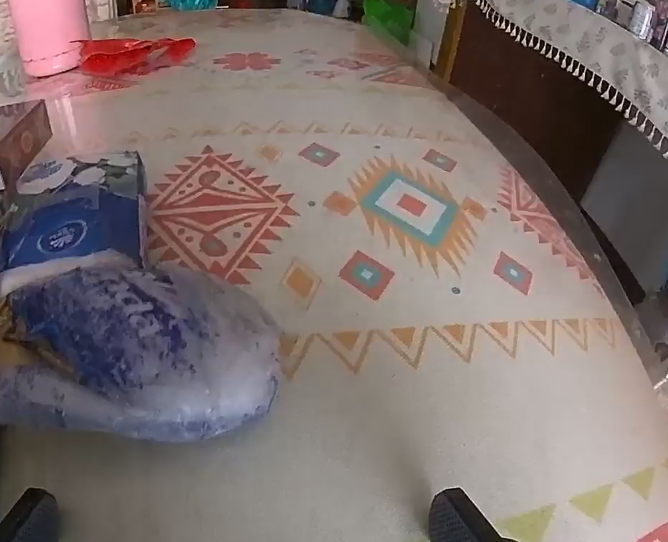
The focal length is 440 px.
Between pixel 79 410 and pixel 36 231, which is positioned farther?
pixel 36 231

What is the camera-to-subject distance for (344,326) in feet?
0.498

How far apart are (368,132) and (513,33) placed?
1218 mm

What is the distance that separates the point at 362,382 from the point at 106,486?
0.277 ft

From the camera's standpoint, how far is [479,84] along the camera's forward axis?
1.386 metres

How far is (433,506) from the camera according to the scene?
105 mm

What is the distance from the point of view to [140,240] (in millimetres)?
137

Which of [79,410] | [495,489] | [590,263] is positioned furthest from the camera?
[590,263]

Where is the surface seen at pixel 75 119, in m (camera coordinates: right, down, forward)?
(-0.163, -0.111, 0.246)

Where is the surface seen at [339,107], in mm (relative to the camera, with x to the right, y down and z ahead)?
(7, -110, 283)

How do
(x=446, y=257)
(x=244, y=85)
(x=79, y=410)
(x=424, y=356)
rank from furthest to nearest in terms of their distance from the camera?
(x=244, y=85) > (x=446, y=257) > (x=424, y=356) > (x=79, y=410)

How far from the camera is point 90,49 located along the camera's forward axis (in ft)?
0.971

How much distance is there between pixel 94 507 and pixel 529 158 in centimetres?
32.0

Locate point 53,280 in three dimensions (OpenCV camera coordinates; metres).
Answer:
(-0.072, 0.000, 0.097)

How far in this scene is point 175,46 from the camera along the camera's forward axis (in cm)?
33.2

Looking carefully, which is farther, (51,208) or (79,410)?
(51,208)

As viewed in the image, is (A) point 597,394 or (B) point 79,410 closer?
(B) point 79,410

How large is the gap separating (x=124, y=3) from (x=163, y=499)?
2692 mm

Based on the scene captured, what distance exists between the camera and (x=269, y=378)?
0.372 feet

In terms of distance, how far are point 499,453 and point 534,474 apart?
1.5 cm

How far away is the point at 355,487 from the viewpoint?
112 millimetres

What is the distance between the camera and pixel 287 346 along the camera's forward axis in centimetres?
14.3

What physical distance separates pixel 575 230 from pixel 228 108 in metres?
0.222
